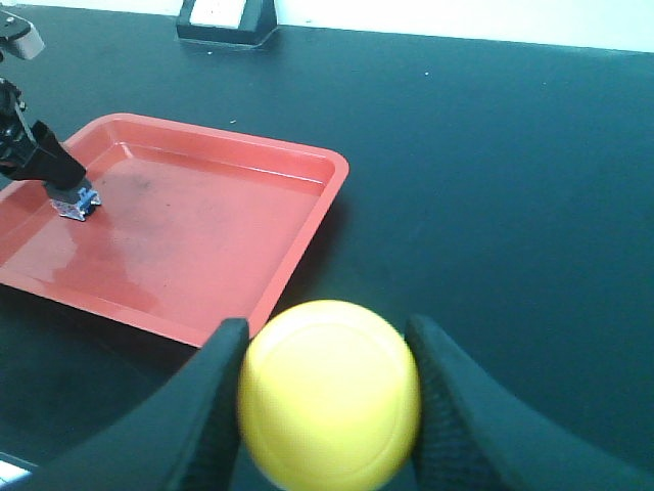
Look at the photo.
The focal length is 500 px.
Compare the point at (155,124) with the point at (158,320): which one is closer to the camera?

the point at (158,320)

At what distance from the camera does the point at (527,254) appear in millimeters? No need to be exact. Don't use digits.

four hundred sixty-seven millimetres

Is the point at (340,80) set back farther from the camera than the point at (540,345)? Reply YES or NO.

YES

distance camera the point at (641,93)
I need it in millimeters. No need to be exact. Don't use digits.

six hundred fifty-one millimetres

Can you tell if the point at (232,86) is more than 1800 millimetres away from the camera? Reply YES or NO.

NO

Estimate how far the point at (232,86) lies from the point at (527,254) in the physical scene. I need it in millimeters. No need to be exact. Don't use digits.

four hundred seventy-three millimetres

